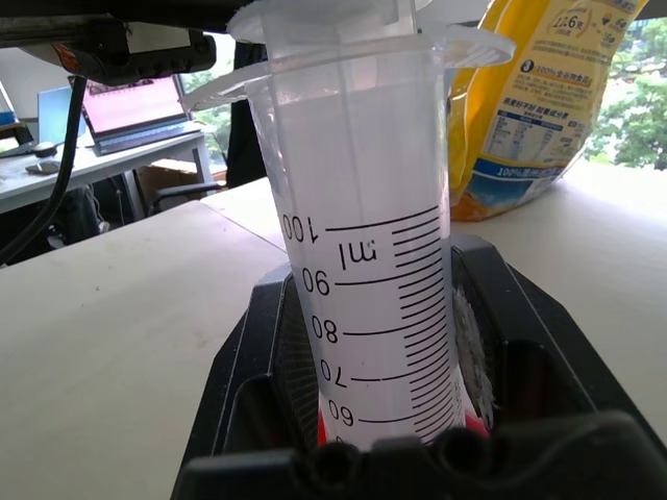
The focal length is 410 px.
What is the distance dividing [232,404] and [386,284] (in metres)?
0.034

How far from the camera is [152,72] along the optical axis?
0.101m

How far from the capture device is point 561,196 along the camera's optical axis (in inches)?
19.02

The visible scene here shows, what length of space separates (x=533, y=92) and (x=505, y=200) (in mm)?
103

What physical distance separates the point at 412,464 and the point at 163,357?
0.259 m

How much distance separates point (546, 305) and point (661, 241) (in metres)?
0.426

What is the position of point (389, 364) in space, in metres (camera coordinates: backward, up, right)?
(-0.083, -0.023, 0.012)

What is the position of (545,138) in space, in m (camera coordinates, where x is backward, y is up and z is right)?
(-0.344, 0.095, 0.183)

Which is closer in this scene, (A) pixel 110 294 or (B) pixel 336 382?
(B) pixel 336 382

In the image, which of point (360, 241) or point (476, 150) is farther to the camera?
point (476, 150)

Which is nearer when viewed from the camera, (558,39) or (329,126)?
(329,126)

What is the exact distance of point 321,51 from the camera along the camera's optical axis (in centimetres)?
6.7

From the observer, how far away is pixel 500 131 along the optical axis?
34.8 centimetres

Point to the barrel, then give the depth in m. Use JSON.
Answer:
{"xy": [364, 261], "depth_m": 0.075}

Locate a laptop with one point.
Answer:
[134,103]

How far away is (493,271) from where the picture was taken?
7.4cm

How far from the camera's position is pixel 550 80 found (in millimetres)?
319

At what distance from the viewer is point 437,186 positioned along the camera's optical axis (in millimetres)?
77

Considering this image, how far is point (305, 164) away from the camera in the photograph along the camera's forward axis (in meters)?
0.074
